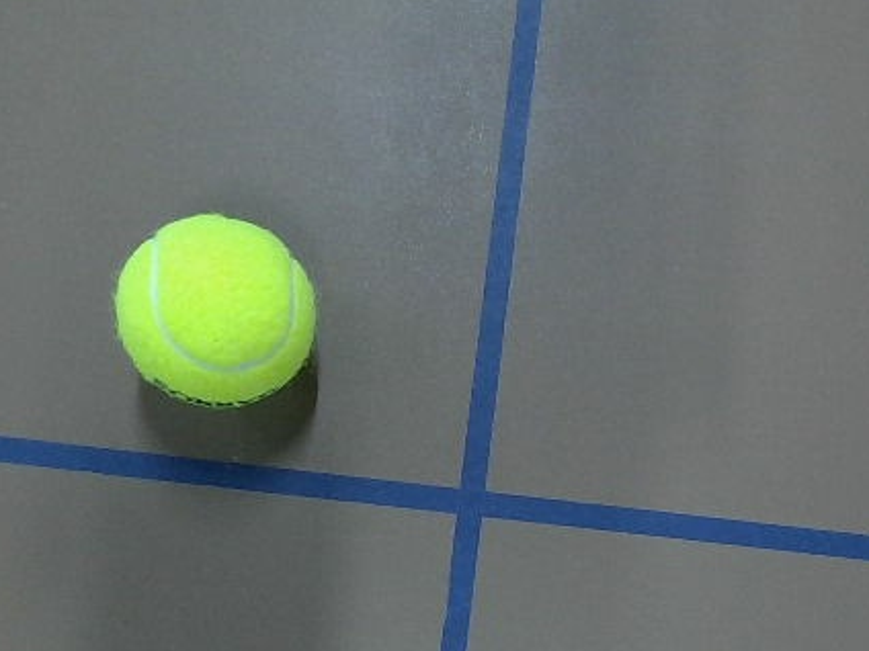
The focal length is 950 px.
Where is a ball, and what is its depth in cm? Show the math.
Location: (212, 297)
Edge pixels: (115, 310), (314, 310)
Apparent size = 314 − 115 = 199 px
True size ≈ 6.6 cm
Distance from the camera = focal length × true size / apparent size = 950 × 6.6 / 199 = 31.5 cm
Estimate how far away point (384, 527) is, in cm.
37.1
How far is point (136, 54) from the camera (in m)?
0.38
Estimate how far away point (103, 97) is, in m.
0.38
